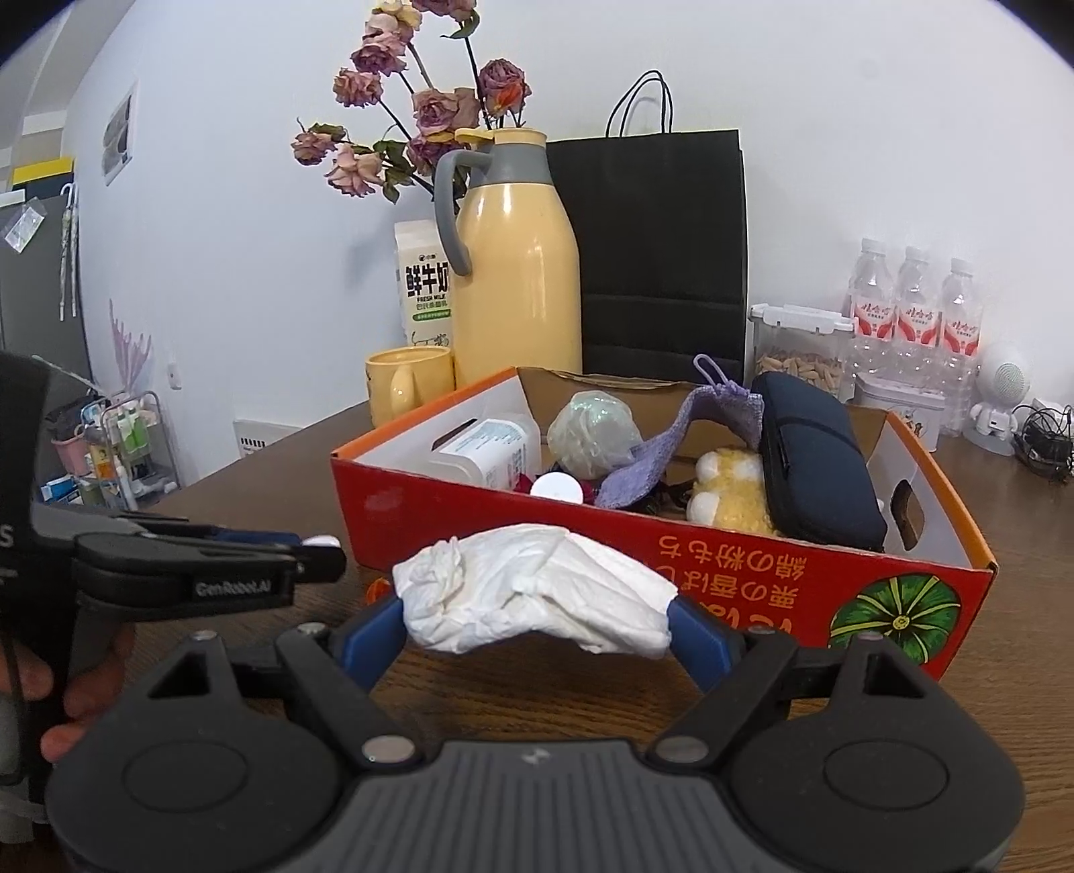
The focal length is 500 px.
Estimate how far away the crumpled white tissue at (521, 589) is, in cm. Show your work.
True size ≈ 8.0 cm
Endpoints: (394, 587), (676, 592)
Apparent size = √((676 − 394)² + (592 − 587)²) = 282 px
Distance from the camera = focal length × true size / apparent size = 500 × 8.0 / 282 = 14.2 cm
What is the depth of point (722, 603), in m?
0.191
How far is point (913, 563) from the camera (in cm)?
14.7
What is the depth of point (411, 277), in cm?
57.0
